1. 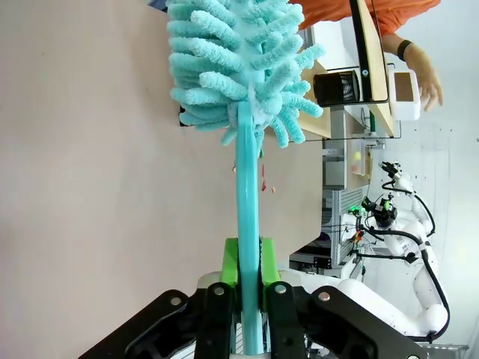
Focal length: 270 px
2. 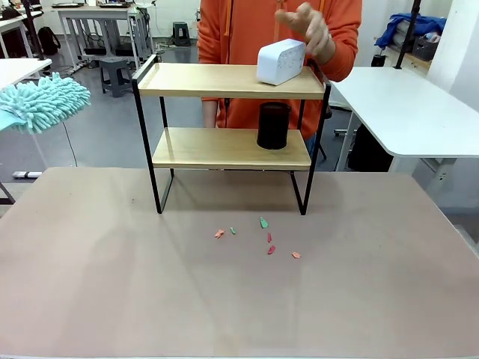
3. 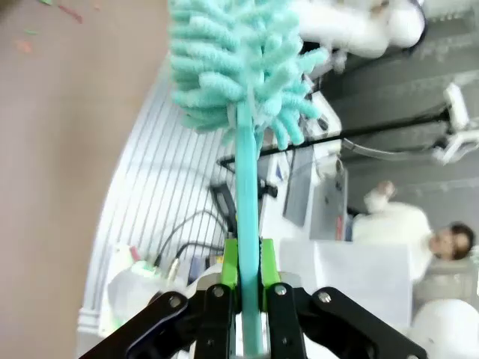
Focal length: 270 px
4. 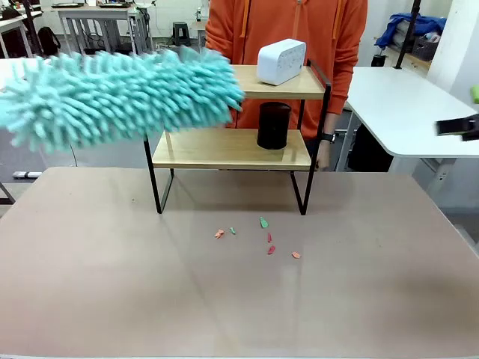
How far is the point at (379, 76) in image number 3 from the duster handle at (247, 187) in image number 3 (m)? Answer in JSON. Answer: {"result_m": 3.228}
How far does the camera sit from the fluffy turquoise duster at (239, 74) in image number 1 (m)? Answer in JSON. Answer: {"result_m": 0.129}
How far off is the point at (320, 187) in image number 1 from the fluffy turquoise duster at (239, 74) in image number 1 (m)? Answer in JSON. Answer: {"result_m": 1.058}
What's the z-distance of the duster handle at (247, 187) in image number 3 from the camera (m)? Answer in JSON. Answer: {"result_m": 0.123}
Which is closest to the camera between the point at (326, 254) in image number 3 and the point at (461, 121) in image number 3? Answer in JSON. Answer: {"result": "point at (461, 121) in image number 3"}
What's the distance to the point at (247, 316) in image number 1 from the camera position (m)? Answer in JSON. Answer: {"result_m": 0.119}
